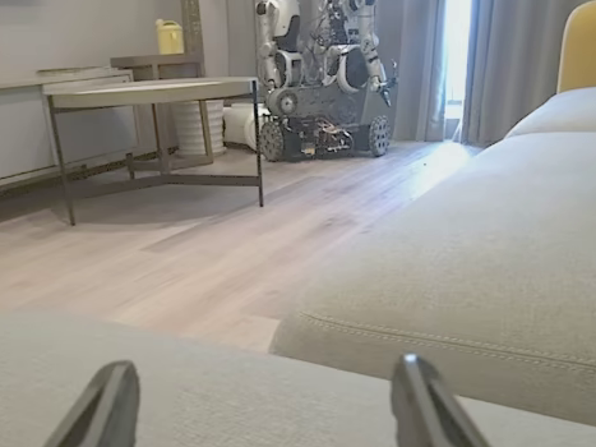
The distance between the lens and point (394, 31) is 146.7 inches.
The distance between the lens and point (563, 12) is 132.1 inches.
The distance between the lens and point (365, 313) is 22.7 inches.
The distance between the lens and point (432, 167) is 118.4 inches.
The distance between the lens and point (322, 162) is 129.5 inches.
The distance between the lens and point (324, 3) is 139.8 inches.
